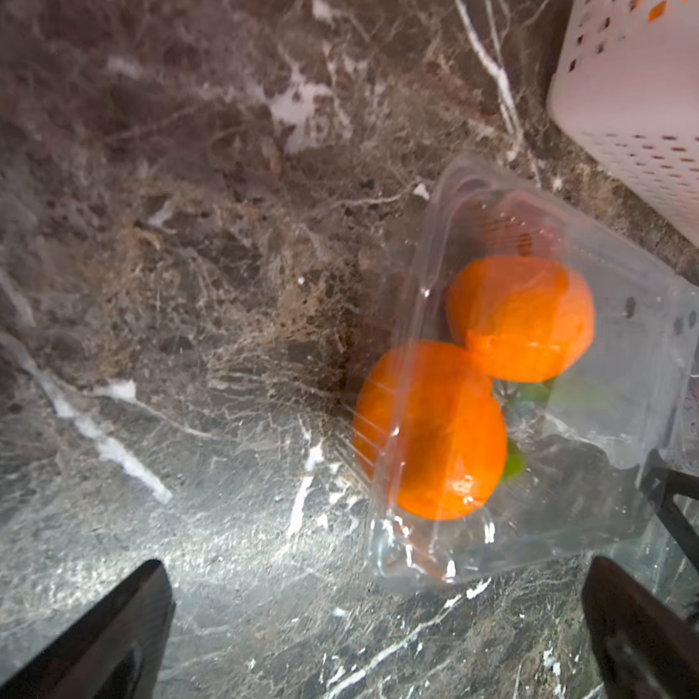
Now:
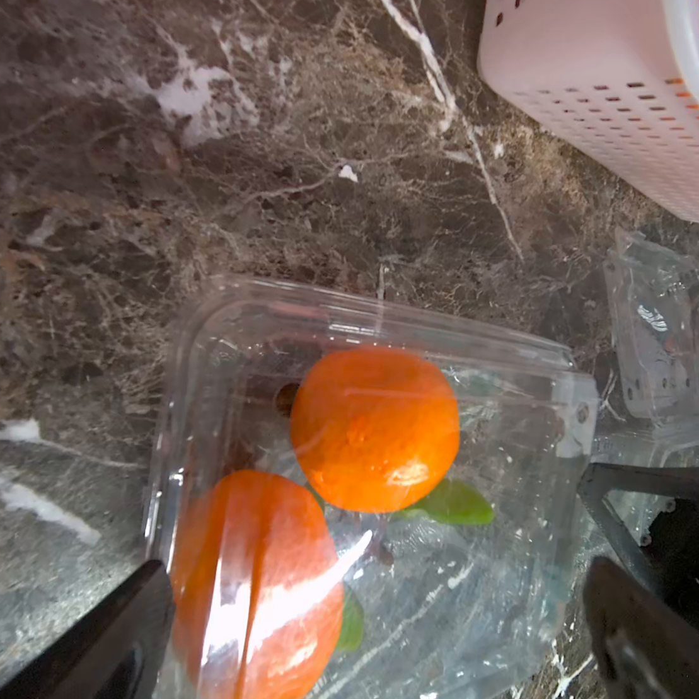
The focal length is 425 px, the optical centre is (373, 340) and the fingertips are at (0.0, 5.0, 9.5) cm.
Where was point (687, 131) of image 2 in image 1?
out of view
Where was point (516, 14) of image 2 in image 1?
[593, 62]
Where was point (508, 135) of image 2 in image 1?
[567, 170]
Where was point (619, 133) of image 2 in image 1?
[678, 181]
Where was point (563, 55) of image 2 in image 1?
[636, 103]
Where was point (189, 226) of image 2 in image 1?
[281, 224]
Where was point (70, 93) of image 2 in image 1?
[200, 96]
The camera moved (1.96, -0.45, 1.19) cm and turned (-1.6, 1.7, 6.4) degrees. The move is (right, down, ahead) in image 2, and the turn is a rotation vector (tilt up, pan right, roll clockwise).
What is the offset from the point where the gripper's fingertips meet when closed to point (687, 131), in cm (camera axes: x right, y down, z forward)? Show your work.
Match in image 1: out of view, so can't triangulate
Depth ≈ 18.7 cm
Right of the camera ≈ 13.9 cm
Down from the camera ≈ -8.6 cm
Offset = (right, down, depth) − fingertips = (13.9, -8.6, 18.7) − (0.0, 5.0, 9.5) = (13.9, -13.6, 9.2) cm
Between the fingers? no
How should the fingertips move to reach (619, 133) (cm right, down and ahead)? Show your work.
Match in image 1: (678, 181)
Lens distortion: small
With the camera's turn undone = (678, 181) rotated by (1.6, -1.7, -6.4) degrees = (643, 138)
Shift in x = 643 − 619 = 24 px
Pixels from centre = 643 − 373 = 270 px
Depth = (focal length × move right − pixels from centre × move ahead) ÷ shift = (425 × 1.96 − 270 × 1.19) ÷ 24 = (833 − 321.3) ÷ 24 = 511.7 ÷ 24 = 21.3 cm
Right of the camera ≈ 12.4 cm
Down from the camera ≈ -9.8 cm
Offset = (right, down, depth) − fingertips = (12.4, -9.8, 21.3) − (0.0, 5.0, 9.5) = (12.4, -14.8, 11.8) cm
Between the fingers? no
